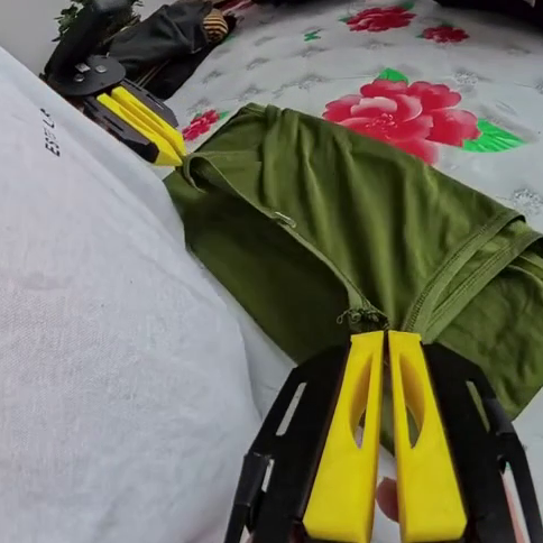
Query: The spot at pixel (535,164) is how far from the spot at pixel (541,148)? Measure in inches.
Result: They're about 1.2 inches apart.
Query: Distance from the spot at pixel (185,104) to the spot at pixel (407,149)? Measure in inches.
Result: I get 20.4 inches.
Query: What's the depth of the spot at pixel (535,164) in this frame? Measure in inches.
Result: Somewhere near 10.2 inches.
